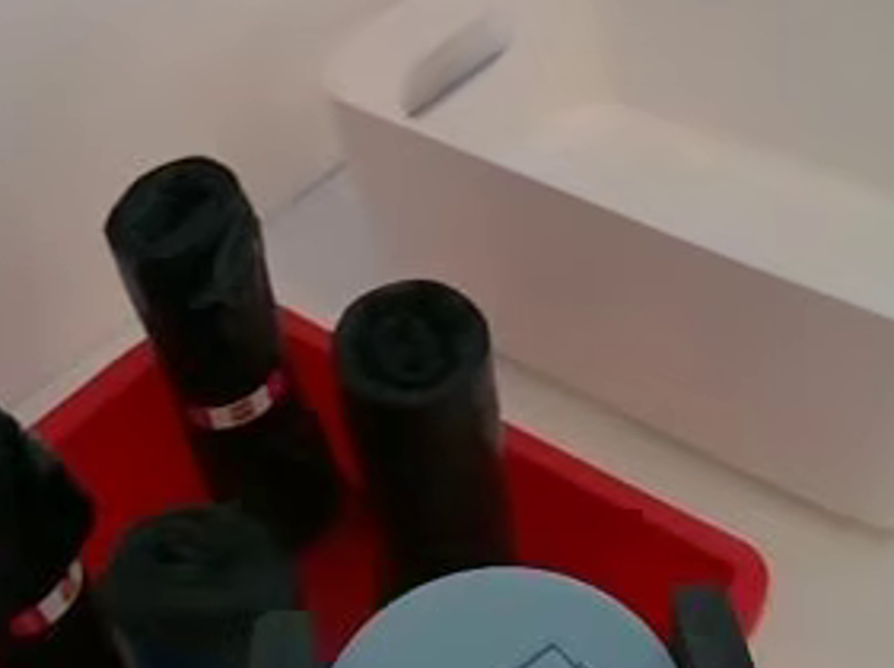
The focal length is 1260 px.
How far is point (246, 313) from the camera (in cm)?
38.3
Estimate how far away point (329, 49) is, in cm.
62.3
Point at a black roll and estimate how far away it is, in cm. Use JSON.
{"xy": [415, 357], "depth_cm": 31.9}
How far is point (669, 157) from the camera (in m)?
0.632
